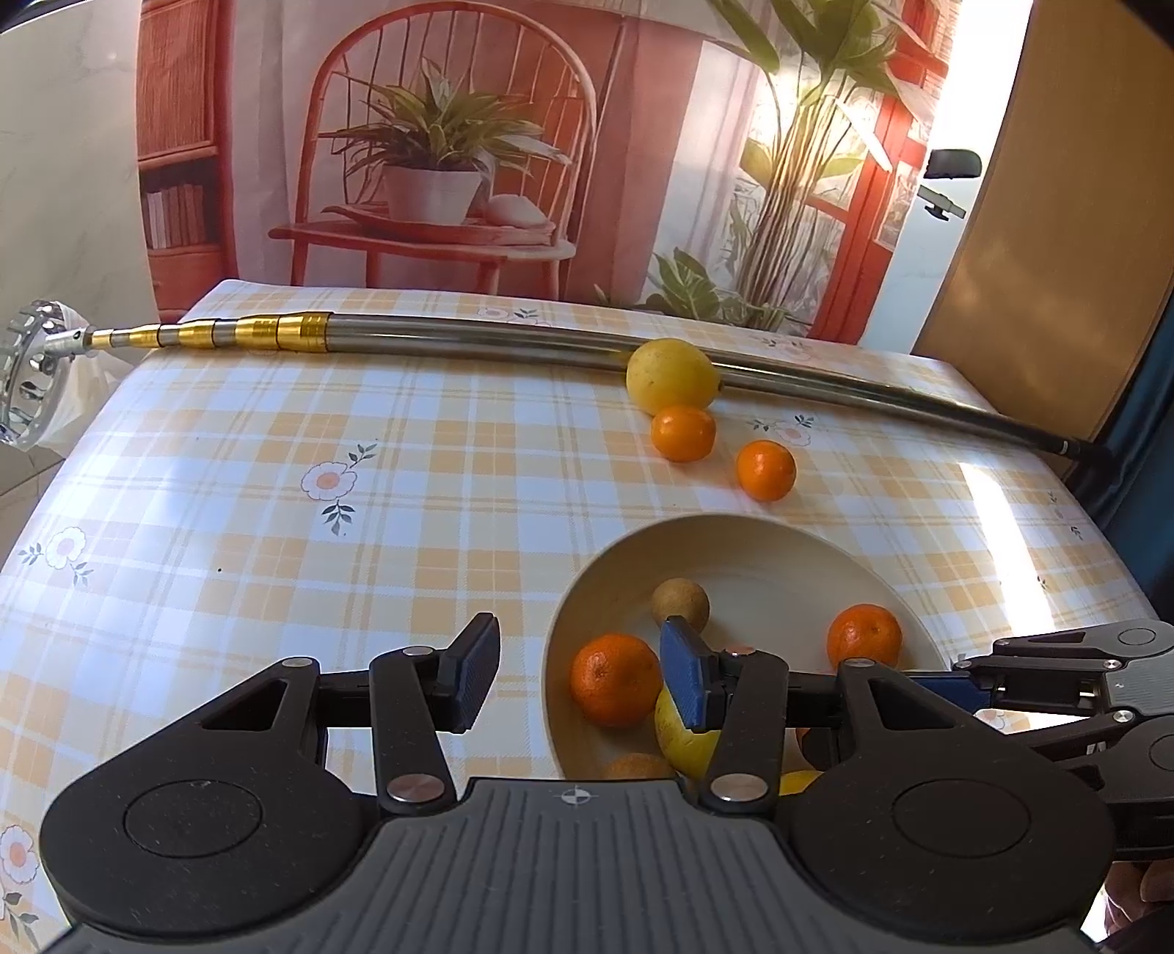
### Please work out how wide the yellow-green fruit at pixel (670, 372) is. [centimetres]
About 6 cm

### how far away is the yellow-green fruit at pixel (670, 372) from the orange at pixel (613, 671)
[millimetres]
About 210 mm

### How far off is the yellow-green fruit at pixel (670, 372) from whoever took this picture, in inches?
About 13 in

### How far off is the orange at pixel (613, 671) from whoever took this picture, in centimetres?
About 19 cm

